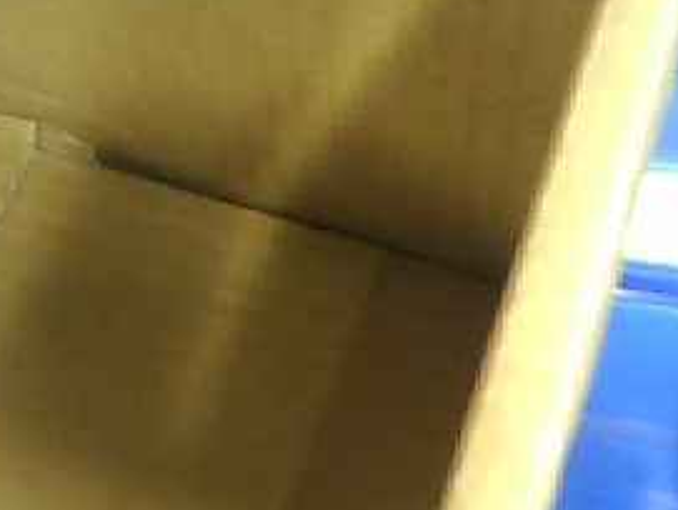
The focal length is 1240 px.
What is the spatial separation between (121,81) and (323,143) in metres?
0.059

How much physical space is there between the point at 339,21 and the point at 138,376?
9.5 cm

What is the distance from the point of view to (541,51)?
25.9cm

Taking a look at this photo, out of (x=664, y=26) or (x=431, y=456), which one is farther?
(x=431, y=456)

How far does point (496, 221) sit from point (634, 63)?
0.696 ft

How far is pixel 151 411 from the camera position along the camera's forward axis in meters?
0.291

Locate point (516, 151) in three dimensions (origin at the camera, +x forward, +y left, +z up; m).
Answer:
(0.301, -0.043, 0.025)

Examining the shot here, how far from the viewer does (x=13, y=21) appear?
31.3cm

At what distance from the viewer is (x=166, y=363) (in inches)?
11.54

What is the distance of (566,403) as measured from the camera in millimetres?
109

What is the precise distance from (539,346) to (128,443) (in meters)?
0.193

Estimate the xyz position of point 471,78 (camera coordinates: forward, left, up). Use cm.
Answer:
(27.0, -2.9, 3.8)

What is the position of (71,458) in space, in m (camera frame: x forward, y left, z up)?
(0.287, 0.061, -0.047)

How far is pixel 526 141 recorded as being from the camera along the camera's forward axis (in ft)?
0.973

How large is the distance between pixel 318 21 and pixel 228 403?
9.1cm

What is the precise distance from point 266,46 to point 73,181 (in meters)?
0.063

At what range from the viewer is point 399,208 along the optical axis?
0.312 m

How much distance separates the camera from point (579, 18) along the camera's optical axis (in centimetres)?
24.8

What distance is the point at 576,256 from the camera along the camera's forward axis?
0.114m
